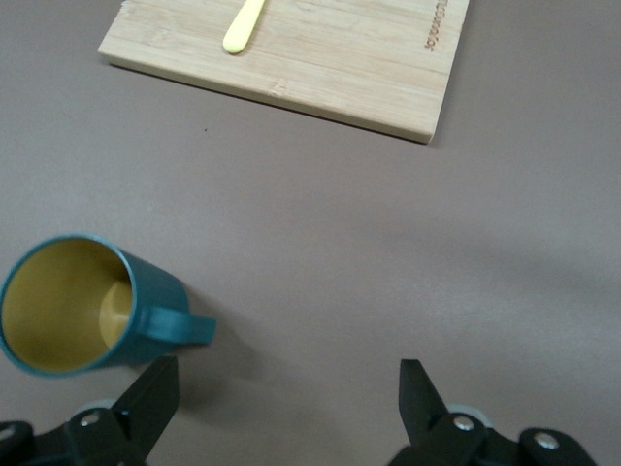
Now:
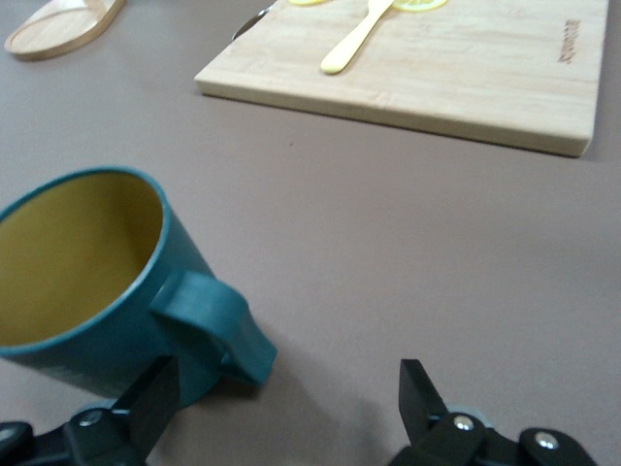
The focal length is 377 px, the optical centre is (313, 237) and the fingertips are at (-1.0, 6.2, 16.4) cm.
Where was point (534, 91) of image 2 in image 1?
[401, 82]
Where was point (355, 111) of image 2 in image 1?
[258, 96]
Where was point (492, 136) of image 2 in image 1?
[366, 125]
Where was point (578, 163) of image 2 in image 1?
[427, 149]
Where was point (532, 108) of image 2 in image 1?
[396, 101]
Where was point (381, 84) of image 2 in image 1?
[279, 69]
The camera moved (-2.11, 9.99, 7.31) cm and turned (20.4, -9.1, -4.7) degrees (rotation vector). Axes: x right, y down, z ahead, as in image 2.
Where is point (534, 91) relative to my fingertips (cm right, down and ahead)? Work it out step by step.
In image 1: (401, 82)
Lens distortion: small
Without the rotation = (401, 82) rotated by (-20.4, 9.1, 4.7) degrees = (465, 230)
Parallax in y = 230 - 91 = 139 px
Pixels from centre = 230 - 237 = -7 px
Depth = (focal length · move down - pixels from centre · move ahead) / parallax = (377 · 9.99 - (-7) · 7.31) / 139 = (3766.23 - (-51.17)) / 139 = 3817.4 / 139 = 27.5 cm
Right of the camera ≈ 16.3 cm
Down from the camera ≈ -10.7 cm
Offset = (right, down, depth) - fingertips = (16.3, -10.7, 27.5) - (-1.0, 6.2, 16.4) = (17.3, -16.9, 11.1) cm
Is that point where the fingertips would close? no
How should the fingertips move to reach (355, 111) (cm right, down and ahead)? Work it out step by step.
In image 1: (258, 96)
Lens distortion: small
Without the rotation = (258, 96) rotated by (-20.4, 9.1, 4.7) degrees = (326, 236)
Parallax in y = 236 - 111 = 125 px
Pixels from centre = 236 - 237 = -1 px
Depth = (focal length · move down - pixels from centre · move ahead) / parallax = (377 · 9.99 - (-1) · 7.31) / 125 = (3766.23 - (-7.31)) / 125 = 3773.54 / 125 = 30.2 cm
Right of the camera = (x - centre x) · depth / focal length = (355 - 313) · 30.2 / 377 = 3.4 cm
Down from the camera = (y - centre y) · depth / focal length = (111 - 237) · 30.2 / 377 = -10.1 cm
Offset = (right, down, depth) - fingertips = (3.4, -10.1, 30.2) - (-1.0, 6.2, 16.4) = (4.4, -16.3, 13.8) cm
Is that point where the fingertips would close? no
